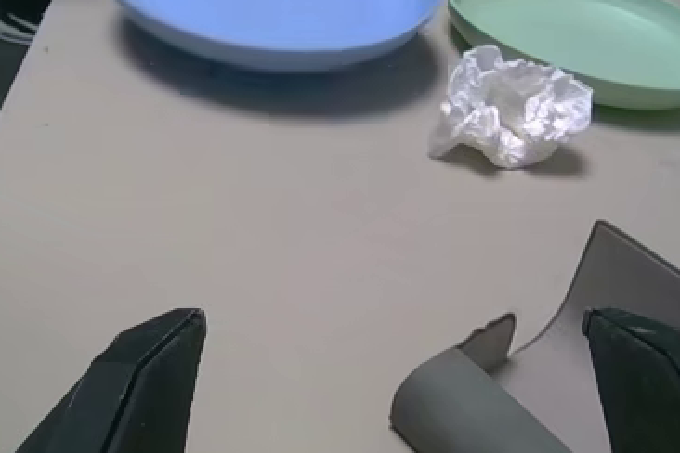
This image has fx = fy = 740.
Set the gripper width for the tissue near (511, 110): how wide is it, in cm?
About 6.1 centimeters.
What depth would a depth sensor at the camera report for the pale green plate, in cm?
About 49.6 centimeters.
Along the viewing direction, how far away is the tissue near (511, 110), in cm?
About 36.6 centimeters.
